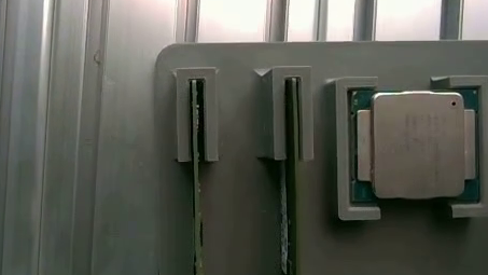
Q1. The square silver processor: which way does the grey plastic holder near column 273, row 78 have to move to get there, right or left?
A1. Right

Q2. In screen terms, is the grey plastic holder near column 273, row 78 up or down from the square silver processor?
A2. Up

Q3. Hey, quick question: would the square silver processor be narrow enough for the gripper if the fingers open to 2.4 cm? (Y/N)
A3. N

